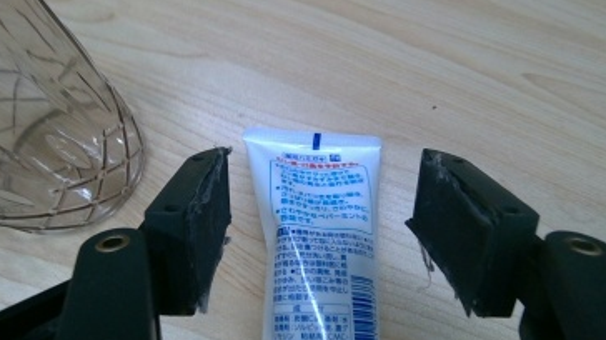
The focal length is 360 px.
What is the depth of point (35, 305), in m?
0.062
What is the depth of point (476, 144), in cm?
17.1
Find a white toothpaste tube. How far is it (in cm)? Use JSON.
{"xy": [315, 170], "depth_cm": 15.0}
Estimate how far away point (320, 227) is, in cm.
12.9
